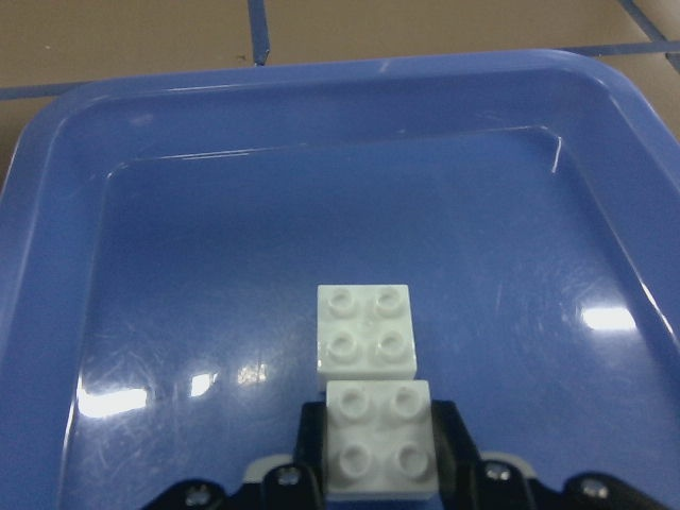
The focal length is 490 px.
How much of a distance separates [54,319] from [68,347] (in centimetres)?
1.1

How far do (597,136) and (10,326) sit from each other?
0.24 metres

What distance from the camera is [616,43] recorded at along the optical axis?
0.970 feet

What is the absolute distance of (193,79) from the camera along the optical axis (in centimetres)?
21.5

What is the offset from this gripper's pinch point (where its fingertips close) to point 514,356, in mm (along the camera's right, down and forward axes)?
(51, -22, 19)

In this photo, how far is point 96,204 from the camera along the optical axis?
21.2 cm

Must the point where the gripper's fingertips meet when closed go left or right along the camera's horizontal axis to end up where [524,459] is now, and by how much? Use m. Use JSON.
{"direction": "right", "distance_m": 0.047}

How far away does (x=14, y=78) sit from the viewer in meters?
0.27

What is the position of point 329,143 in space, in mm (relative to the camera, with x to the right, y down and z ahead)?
(-8, -52, 239)

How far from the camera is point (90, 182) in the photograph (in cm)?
21.3

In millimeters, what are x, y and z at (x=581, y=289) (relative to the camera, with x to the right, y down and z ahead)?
(94, 15, 195)

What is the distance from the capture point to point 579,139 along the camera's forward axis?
0.23 m

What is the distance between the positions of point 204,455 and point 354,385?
5.4cm

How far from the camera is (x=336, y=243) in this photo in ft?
0.68

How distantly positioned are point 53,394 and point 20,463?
2.4 cm

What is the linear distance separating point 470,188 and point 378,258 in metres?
0.06

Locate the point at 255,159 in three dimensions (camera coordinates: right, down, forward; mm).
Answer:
(-43, -43, 232)

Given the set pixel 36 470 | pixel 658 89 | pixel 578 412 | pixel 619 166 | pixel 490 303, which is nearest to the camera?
pixel 36 470

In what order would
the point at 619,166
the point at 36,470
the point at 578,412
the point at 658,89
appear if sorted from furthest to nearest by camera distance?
1. the point at 658,89
2. the point at 619,166
3. the point at 578,412
4. the point at 36,470

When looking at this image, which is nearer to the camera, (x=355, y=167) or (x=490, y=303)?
(x=490, y=303)

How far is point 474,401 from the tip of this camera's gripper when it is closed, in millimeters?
36

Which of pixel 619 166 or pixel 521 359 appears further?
pixel 619 166

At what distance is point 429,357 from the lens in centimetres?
17.8

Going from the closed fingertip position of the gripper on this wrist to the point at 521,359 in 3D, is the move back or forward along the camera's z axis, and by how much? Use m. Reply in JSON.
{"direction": "forward", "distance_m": 0.019}

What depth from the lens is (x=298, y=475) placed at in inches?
4.42

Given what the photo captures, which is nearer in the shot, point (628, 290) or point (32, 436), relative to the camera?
point (32, 436)

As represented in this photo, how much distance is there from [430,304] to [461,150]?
0.288ft
